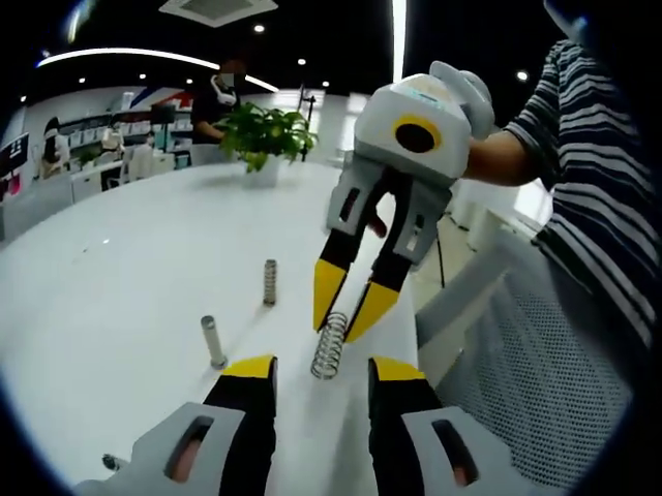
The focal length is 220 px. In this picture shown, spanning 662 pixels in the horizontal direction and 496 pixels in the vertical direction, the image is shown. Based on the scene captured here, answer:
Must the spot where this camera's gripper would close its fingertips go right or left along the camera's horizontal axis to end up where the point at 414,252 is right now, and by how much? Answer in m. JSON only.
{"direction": "right", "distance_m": 0.054}

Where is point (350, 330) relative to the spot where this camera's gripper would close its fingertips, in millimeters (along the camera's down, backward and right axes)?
(-9, -24, 11)

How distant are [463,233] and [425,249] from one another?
438.2 cm

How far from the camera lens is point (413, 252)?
13.9 centimetres

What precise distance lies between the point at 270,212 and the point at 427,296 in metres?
1.663

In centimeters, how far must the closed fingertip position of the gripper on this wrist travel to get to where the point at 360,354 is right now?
10.6

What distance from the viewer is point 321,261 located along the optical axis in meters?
0.143

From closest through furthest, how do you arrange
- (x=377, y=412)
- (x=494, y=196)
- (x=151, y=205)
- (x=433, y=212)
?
(x=377, y=412) → (x=433, y=212) → (x=151, y=205) → (x=494, y=196)

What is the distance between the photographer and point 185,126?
334.5cm

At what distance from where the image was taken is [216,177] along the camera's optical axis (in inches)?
33.38

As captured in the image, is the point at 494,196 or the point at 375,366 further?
the point at 494,196

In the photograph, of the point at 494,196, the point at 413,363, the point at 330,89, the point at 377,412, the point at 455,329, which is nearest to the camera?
the point at 377,412

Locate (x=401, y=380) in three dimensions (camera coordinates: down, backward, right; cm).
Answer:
(5.4, -8.1, 3.2)

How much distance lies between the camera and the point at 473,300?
0.221 metres

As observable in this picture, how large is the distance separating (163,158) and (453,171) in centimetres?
318.1

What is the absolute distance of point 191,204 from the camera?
51.2cm

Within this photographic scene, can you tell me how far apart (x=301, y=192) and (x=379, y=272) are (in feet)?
2.234

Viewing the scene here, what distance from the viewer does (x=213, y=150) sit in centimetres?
115.6

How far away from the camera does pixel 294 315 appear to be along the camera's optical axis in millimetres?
243

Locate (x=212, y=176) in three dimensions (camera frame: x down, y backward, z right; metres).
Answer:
(-0.373, -0.876, -0.540)

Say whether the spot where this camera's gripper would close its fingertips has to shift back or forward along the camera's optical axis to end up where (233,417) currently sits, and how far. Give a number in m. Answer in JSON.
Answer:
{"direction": "back", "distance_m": 0.063}

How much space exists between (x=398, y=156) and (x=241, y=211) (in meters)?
0.464

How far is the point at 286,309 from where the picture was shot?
0.815 ft

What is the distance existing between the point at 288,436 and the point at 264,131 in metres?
0.808

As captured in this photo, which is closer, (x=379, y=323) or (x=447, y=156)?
(x=447, y=156)

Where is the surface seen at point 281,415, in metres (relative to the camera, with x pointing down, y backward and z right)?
(0.126, -0.137, -0.037)

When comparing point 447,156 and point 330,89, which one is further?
point 330,89
